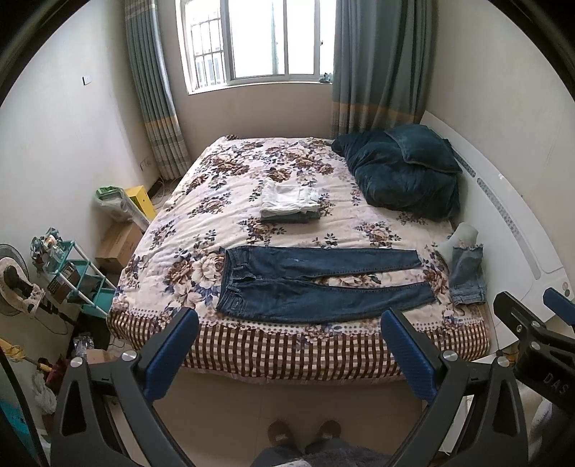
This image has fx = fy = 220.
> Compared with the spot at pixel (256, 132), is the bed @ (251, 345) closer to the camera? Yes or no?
Yes
